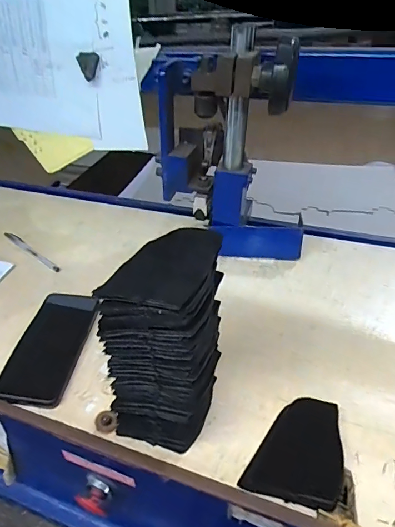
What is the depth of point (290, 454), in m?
0.345
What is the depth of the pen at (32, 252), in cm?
61.8
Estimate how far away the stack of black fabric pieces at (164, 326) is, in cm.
33.8
